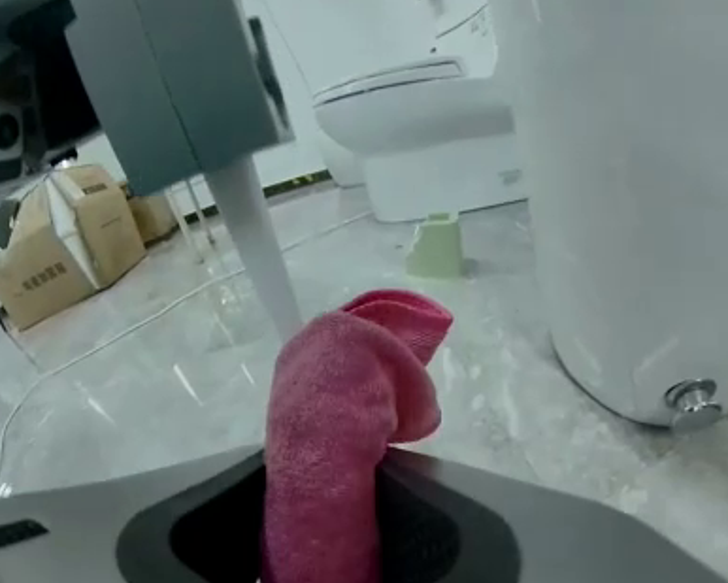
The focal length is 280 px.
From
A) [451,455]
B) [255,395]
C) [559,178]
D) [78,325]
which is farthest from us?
[78,325]

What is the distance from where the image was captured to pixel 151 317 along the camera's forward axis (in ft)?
2.23

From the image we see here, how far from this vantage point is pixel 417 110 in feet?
2.33

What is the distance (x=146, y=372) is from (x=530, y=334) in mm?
691

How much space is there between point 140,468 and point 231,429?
0.483 feet

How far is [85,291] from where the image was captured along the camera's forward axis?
1071mm

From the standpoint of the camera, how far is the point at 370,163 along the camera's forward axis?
34.03 inches

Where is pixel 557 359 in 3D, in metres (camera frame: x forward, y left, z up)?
(0.333, -0.252, -0.083)

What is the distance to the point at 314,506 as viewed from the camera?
65 mm

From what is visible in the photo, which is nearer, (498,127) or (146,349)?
(146,349)

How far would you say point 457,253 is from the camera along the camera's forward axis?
0.53 meters

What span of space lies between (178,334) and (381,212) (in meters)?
0.71

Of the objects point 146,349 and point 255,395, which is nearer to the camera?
point 255,395

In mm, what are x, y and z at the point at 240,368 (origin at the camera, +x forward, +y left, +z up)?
(434, 204, -128)

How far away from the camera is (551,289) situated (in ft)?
0.98

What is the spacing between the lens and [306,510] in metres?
0.07

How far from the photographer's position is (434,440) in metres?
0.28

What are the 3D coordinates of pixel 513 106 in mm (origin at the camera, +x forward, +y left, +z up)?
(242, -148, 180)

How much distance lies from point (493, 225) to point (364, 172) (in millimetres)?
431

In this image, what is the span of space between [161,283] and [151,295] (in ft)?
0.32

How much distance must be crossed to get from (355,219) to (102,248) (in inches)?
50.75

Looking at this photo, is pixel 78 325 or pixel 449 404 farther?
pixel 78 325

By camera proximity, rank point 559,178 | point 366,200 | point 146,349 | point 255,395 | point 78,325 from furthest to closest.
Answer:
point 366,200
point 78,325
point 146,349
point 255,395
point 559,178
